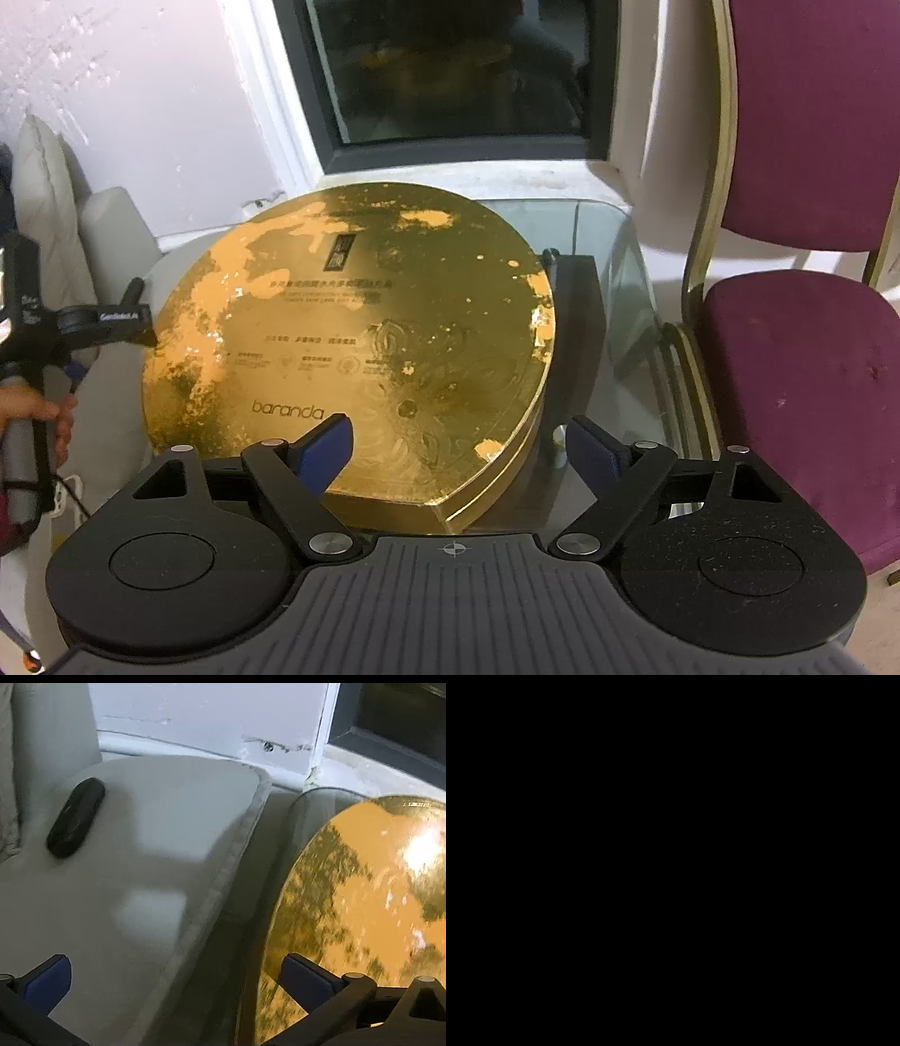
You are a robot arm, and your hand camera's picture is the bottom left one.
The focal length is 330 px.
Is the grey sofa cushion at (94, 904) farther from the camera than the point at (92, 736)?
Nope.
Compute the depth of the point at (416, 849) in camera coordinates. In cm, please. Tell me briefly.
In this image, the depth of the point at (416, 849) is roughly 21.3 centimetres.
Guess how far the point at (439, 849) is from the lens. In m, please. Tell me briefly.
The point at (439, 849) sits 0.217 metres from the camera.
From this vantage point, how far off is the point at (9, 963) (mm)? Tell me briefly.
The z-distance from the camera to the point at (9, 963) is 226 millimetres.
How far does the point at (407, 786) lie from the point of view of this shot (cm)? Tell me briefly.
The z-distance from the camera to the point at (407, 786) is 46.2 centimetres.
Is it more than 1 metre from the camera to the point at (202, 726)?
Nope.
